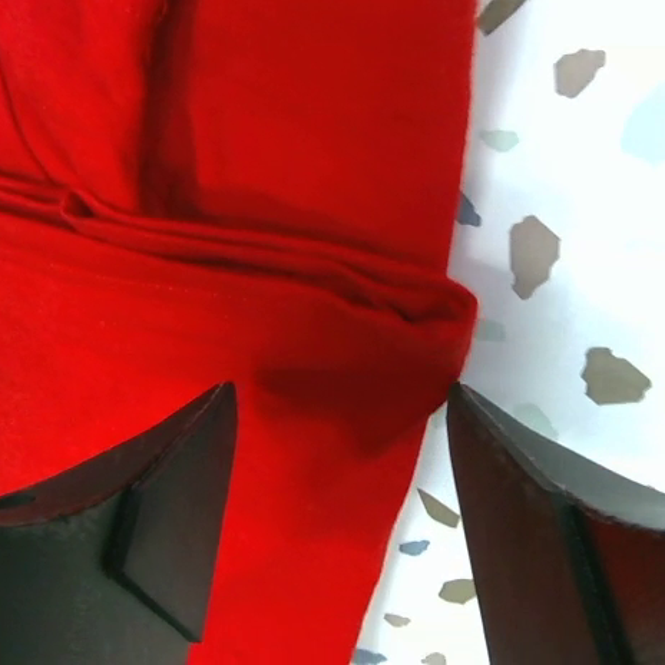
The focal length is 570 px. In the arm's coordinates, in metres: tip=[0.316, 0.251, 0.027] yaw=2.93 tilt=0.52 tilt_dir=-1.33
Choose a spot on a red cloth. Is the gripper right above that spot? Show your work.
Red cloth: at (138, 212)
Going straight down, the gripper lands at: (343, 392)
Gap right in the image ≈ -0.051 m
Gap up in the image ≈ 0.047 m
Image right, in the arm's axes = (cos(yaw), sin(yaw)) = (cos(2.93), sin(2.93)) = (-0.978, 0.210)
Image up, in the arm's axes = (-sin(yaw), cos(yaw)) = (-0.210, -0.978)
Move = gap right × image right + gap up × image up = -0.051 × (-0.978, 0.210) + 0.047 × (-0.210, -0.978) = (0.040, -0.057) m
New position = tip + move = (0.316, 0.251) + (0.040, -0.057) = (0.356, 0.194) m
Length of the move = √(0.040² + (-0.057)²) = 0.070 m
Lined up (within 0.02 m)? 0.070 ≥ 0.02, so no
